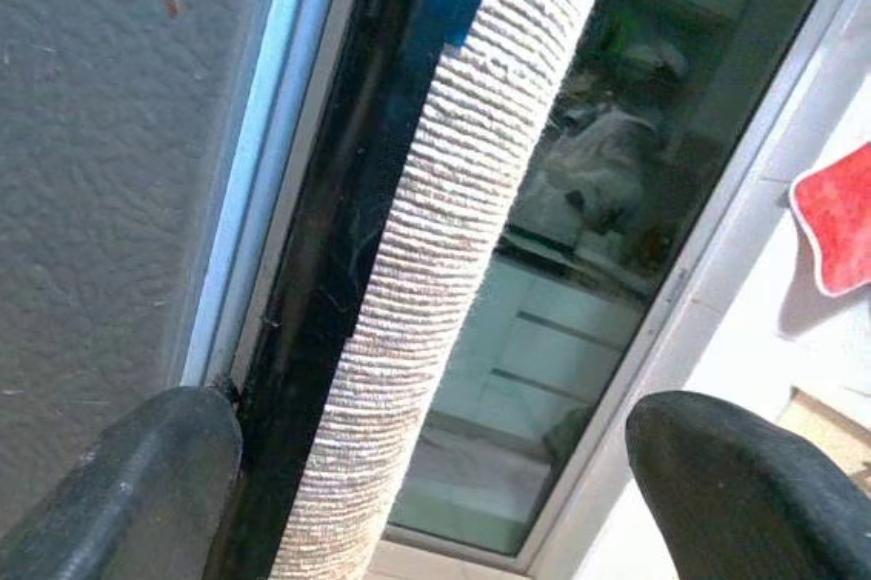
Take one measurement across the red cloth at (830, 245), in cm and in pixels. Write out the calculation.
Actual size ≈ 20.0 cm
Edges: (830, 165), (830, 296)
Size in pixels = 296 − 165 = 131 px
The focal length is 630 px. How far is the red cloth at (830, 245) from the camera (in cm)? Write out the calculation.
Distance from the camera = focal length × actual size ÷ size in pixels = 630 × 20.0 ÷ 131 = 96.2 cm
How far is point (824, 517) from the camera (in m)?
0.062
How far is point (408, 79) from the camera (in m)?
0.083
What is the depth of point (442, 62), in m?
0.083
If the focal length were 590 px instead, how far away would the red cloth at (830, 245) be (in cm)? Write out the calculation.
Distance from the camera = focal length × actual size ÷ size in pixels = 590 × 20.0 ÷ 131 = 90.1 cm
